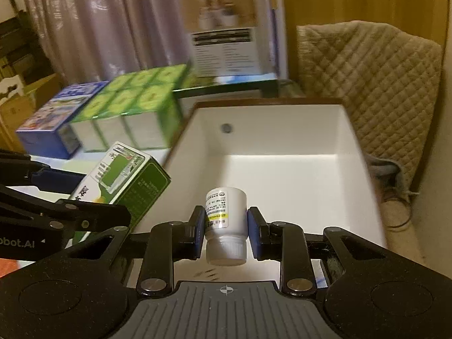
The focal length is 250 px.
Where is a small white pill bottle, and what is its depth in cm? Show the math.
Pixel: (226, 224)
Edges: (225, 187), (227, 266)
Size in pixels = √((227 - 225)² + (266 - 187)²) = 79 px
Physical size ≈ 4.0 cm
Depth = focal length · physical size / size in pixels = 250 · 4.0 / 79 = 12.7 cm
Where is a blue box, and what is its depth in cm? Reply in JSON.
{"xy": [56, 119], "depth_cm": 54.7}
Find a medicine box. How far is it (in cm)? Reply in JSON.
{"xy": [123, 186], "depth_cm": 15.8}
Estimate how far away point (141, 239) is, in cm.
8.7
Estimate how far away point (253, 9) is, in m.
0.367
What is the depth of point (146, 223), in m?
0.256
